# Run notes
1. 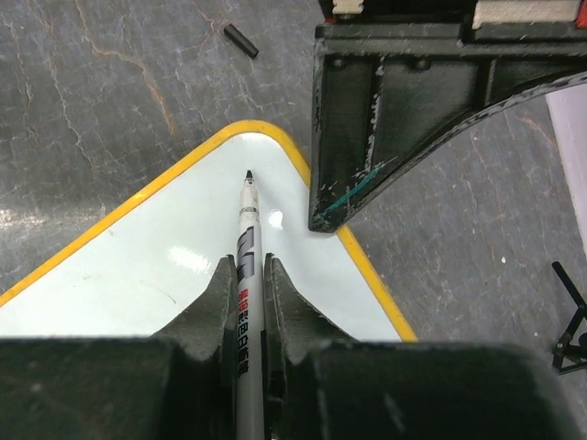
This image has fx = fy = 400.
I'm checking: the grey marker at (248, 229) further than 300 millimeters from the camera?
no
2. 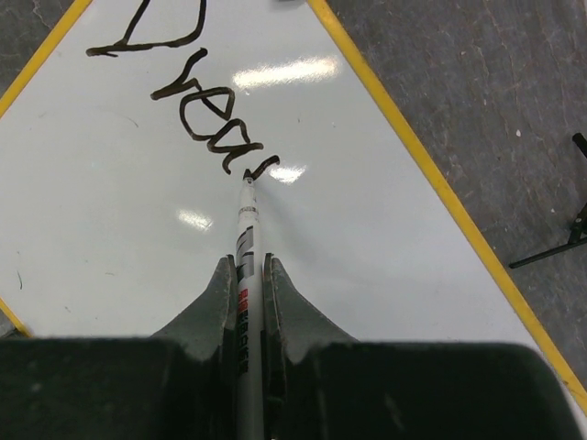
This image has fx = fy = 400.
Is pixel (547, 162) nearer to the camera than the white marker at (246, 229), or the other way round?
Pretty sure it's the white marker at (246, 229).
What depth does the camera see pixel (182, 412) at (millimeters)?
Maybe 37 millimeters.
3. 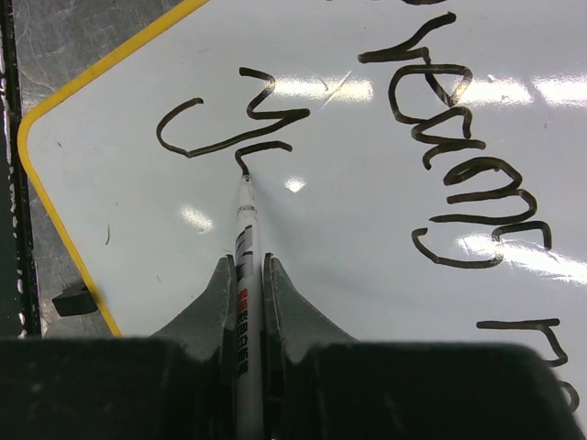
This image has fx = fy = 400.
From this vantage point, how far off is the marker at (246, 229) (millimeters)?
Somewhere near 154 millimeters.
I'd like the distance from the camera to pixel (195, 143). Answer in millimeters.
About 190 millimeters.
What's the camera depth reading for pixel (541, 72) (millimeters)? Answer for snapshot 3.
151 millimeters.
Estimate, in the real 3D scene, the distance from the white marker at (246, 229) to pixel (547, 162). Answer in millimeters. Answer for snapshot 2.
Just about 457 millimeters.
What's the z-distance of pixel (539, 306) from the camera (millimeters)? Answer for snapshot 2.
About 462 millimeters.
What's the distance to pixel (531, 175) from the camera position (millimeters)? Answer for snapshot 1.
Roughly 559 millimeters from the viewpoint.
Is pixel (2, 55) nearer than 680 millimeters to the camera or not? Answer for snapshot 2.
yes
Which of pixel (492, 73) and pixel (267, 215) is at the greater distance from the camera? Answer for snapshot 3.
Pixel (267, 215) is further away.
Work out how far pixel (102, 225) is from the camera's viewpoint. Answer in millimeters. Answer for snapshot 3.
That's 216 millimeters.
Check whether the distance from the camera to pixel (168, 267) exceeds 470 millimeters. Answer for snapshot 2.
no
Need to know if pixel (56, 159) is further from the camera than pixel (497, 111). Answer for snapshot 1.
yes
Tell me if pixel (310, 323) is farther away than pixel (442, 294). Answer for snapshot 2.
no
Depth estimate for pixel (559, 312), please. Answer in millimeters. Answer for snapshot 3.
175 millimeters from the camera.
